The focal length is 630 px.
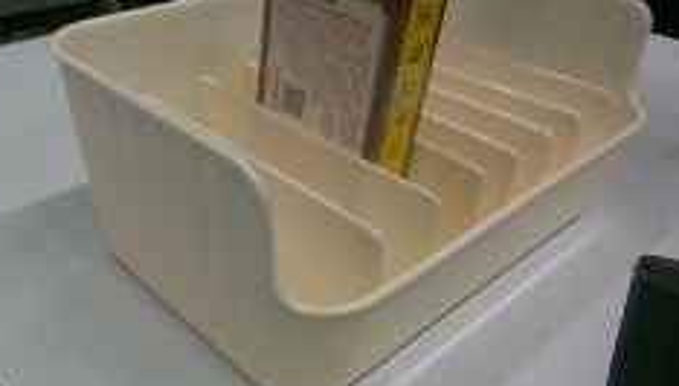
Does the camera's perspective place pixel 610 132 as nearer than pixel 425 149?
No

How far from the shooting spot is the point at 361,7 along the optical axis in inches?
8.55

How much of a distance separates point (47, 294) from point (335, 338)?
0.128 metres

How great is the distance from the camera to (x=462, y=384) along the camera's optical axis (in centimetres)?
22.6

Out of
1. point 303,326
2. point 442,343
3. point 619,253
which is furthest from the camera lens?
point 619,253

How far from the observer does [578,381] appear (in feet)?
0.771

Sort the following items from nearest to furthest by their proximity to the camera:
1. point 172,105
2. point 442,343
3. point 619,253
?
1. point 442,343
2. point 172,105
3. point 619,253

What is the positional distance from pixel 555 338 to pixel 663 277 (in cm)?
18.1

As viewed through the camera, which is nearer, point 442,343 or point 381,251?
point 381,251

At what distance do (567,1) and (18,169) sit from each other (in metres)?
0.280

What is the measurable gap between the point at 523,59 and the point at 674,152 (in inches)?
5.04

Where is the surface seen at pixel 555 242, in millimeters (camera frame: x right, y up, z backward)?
(98, -24, -308)

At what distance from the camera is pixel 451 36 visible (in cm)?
36.0

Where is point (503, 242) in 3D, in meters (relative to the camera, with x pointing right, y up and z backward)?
(0.060, -0.019, -0.246)

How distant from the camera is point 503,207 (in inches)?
9.06

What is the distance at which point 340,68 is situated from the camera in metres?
0.232

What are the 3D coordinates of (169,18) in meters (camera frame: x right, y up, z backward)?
(-0.069, 0.070, -0.252)

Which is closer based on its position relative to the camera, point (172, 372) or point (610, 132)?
point (172, 372)

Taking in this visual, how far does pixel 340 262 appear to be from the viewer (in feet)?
0.659

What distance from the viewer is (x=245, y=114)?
257mm

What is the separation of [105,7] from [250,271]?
6.128 ft

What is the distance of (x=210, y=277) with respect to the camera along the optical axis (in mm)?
195

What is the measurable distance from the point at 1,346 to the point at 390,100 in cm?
16.6
